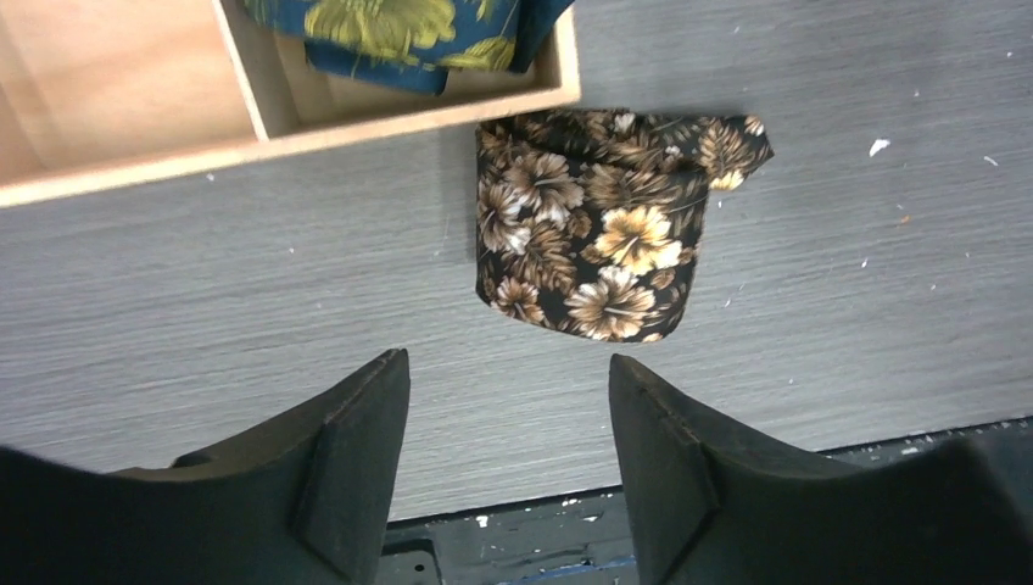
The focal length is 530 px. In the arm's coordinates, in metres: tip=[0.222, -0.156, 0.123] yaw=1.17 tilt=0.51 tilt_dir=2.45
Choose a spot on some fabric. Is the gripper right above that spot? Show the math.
Fabric: at (597, 177)
Spot straight below the gripper: (480, 268)
Offset right in the picture: about 0.038 m
Offset up in the picture: about 0.043 m
Picture right, in the arm's axes = (cos(yaw), sin(yaw)) = (cos(1.17), sin(1.17)) = (0.390, 0.921)
Picture up, in the arm's axes = (-sin(yaw), cos(yaw)) = (-0.921, 0.390)
Move = offset right * picture right + offset up * picture up = 0.038 * (0.390, 0.921) + 0.043 * (-0.921, 0.390) = (-0.025, 0.052) m
Goal = tip + move = (0.222, -0.156) + (-0.025, 0.052) = (0.197, -0.104) m
Distance to move = sqrt((-0.025)^2 + 0.052^2) = 0.058 m
Lined up (within 0.02 m)? 0.058 >= 0.02, so no
